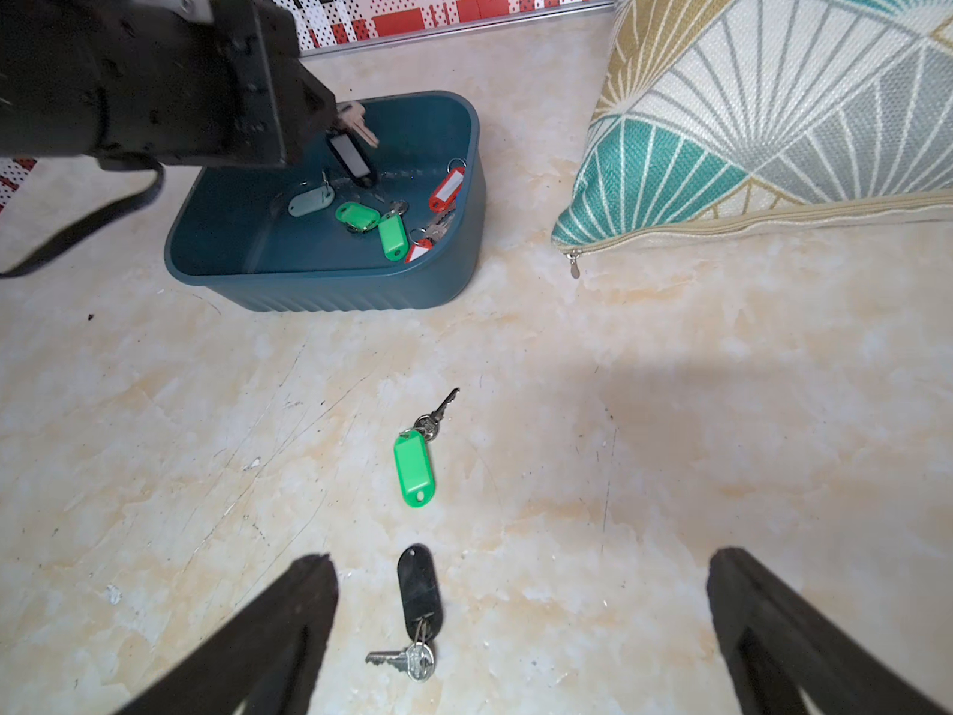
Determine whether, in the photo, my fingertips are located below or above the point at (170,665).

Above.

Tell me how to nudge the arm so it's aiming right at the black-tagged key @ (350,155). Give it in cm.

13.7 centimeters to the left; 7.7 centimeters up.

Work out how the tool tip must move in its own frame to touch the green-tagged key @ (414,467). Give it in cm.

7.1 centimeters to the left; 9.6 centimeters down; 14.8 centimeters forward.

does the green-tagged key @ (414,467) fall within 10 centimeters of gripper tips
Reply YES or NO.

NO.

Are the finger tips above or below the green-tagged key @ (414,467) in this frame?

Below.

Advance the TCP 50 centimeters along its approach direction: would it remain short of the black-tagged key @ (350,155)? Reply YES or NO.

NO.

